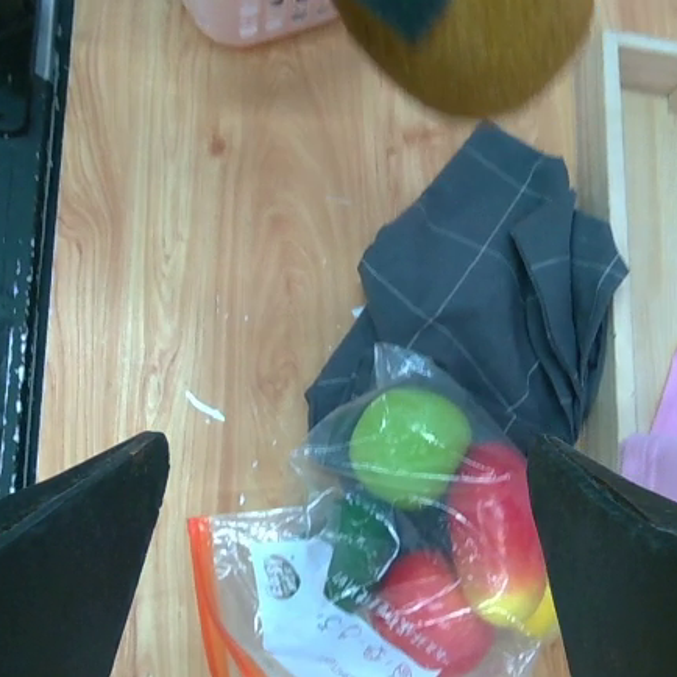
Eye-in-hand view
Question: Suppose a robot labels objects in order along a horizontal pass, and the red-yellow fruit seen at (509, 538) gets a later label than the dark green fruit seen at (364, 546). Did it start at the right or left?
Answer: left

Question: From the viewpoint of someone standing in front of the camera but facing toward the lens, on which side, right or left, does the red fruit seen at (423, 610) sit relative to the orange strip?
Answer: left

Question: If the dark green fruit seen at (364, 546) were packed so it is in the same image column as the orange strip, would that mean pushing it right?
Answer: no

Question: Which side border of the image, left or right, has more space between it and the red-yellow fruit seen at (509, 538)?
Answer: left

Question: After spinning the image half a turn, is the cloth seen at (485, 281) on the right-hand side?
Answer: no

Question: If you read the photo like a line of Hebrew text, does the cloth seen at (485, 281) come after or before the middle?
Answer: before

